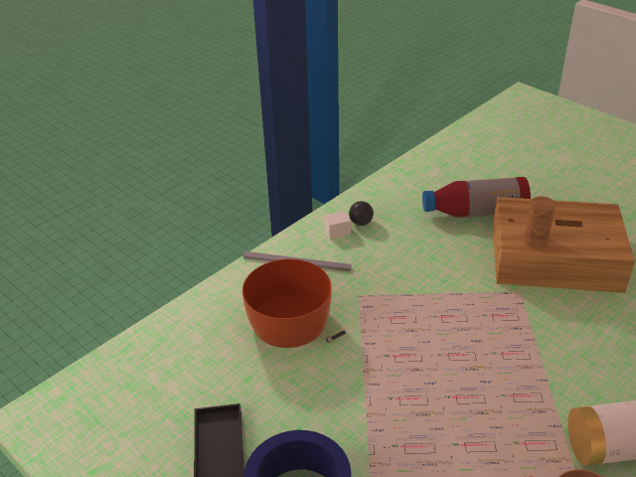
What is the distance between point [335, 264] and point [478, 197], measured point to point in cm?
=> About 23.0 centimetres.
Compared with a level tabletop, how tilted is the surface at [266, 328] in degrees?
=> About 84°.
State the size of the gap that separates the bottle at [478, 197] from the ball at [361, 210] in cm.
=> About 7.5 centimetres.
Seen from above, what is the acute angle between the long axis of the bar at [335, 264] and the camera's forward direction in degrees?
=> About 76°.
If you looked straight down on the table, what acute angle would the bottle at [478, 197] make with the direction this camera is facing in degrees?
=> About 86°.
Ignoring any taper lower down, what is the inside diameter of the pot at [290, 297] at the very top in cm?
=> About 10.5 centimetres.
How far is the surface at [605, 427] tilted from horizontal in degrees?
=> About 24°.
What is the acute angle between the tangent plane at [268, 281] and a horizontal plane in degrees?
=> About 82°.
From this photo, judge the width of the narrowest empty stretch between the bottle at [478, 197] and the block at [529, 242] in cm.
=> About 1.2 centimetres.
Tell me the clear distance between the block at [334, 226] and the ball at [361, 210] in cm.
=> About 0.6 centimetres.
